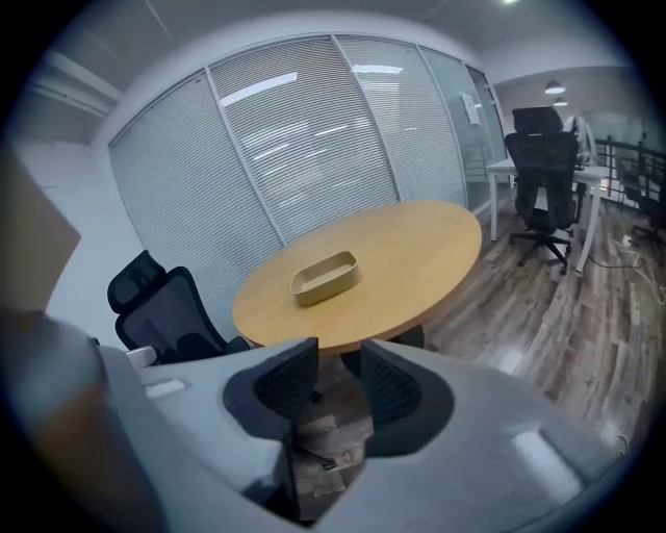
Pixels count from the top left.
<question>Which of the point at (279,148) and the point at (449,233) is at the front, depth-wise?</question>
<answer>The point at (449,233).</answer>
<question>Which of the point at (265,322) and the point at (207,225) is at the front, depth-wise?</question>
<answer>The point at (265,322).</answer>
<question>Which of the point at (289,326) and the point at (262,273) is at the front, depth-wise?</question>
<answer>The point at (289,326).</answer>
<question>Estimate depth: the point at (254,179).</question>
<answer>~100.0 cm.</answer>
